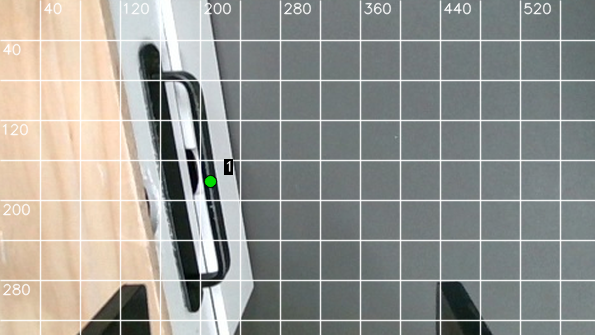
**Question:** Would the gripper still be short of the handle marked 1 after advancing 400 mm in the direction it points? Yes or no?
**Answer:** No.

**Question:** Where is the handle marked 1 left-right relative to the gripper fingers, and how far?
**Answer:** 75 mm left.

